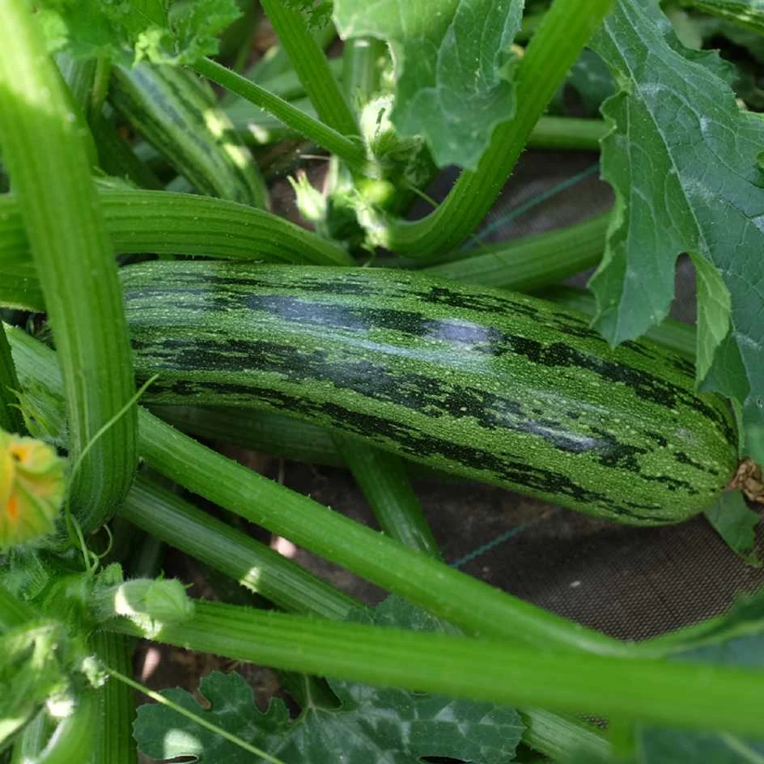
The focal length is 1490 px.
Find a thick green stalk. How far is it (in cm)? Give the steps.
Position in the image: (333, 529)
Endpoints: (18, 369), (630, 651)
Apparent span = sqrt((630 - 18)^2 + (651 - 369)^2) = 674 px
Physical span: about 23.3 cm
Distance from the camera = focal length * physical span / apparent span = 1490 * 23.3 / 674 = 51.5 cm
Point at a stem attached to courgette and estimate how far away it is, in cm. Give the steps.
Position in the image: (286, 113)
Endpoints: (200, 61), (365, 160)
Apparent span = sqrt((365 - 200)^2 + (160 - 61)^2) = 192 px
Physical span: about 7.7 cm
Distance from the camera = focal length * physical span / apparent span = 1490 * 7.7 / 192 = 59.8 cm
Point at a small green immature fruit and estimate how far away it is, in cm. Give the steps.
Position in the image: (143, 603)
Endpoints: (90, 602), (193, 604)
Apparent span = sqrt((193 - 90)^2 + (604 - 602)^2) = 103 px
Physical span: about 3.5 cm
Distance from the camera = focal length * physical span / apparent span = 1490 * 3.5 / 103 = 50.6 cm
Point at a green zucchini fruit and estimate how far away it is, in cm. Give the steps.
Position in the image: (438, 379)
Endpoints: (127, 301), (734, 456)
Apparent span = sqrt((734 - 127)^2 + (456 - 301)^2) = 626 px
Physical span: about 25.4 cm
Distance from the camera = focal length * physical span / apparent span = 1490 * 25.4 / 626 = 60.5 cm
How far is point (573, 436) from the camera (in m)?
0.592
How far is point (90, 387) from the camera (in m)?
0.498
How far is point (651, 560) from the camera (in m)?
0.673
